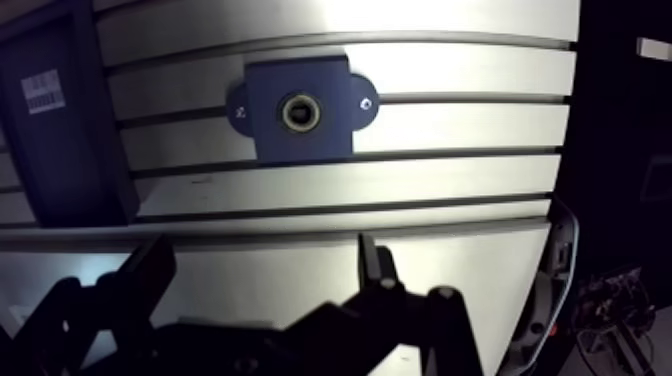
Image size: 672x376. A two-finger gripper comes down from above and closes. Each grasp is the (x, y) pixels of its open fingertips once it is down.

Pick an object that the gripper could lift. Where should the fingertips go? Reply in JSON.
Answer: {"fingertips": [[244, 109], [360, 102]]}

